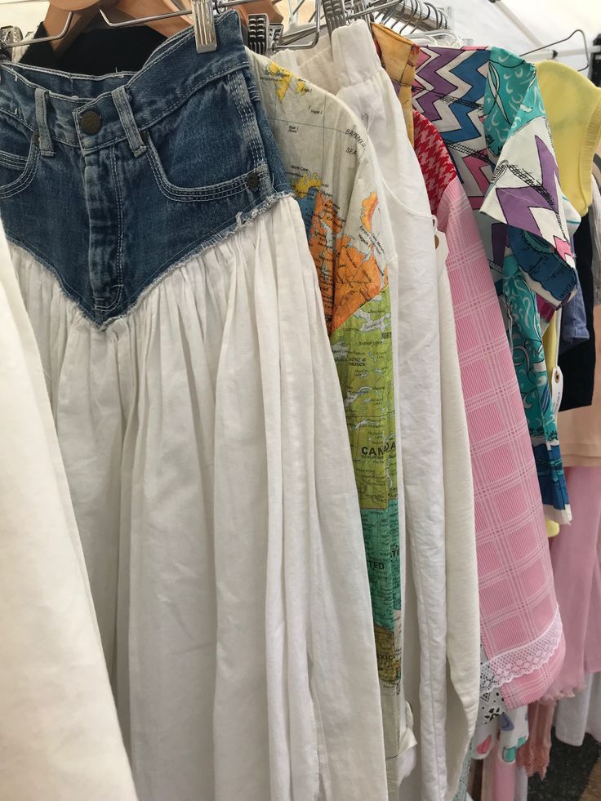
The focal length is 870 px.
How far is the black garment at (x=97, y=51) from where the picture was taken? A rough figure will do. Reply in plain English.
From the lens, the black garment at (x=97, y=51) is about 99 cm away.
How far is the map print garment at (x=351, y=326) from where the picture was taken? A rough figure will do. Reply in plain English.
From the lens, the map print garment at (x=351, y=326) is about 84 cm away.
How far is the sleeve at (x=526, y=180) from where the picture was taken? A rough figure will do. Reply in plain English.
From the lens, the sleeve at (x=526, y=180) is about 90 cm away.
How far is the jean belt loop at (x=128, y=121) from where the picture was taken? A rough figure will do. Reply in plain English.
From the lens, the jean belt loop at (x=128, y=121) is about 87 cm away.
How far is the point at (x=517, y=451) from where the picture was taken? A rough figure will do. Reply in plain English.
From the lens, the point at (x=517, y=451) is about 99 cm away.
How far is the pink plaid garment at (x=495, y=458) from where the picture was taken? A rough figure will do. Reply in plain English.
From the lens, the pink plaid garment at (x=495, y=458) is about 98 cm away.
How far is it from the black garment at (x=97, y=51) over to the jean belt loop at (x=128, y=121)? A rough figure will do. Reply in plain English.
A string stretched from the black garment at (x=97, y=51) to the jean belt loop at (x=128, y=121) would measure 18 cm.
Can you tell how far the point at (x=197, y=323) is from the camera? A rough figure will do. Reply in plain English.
The point at (x=197, y=323) is at a depth of 87 cm.
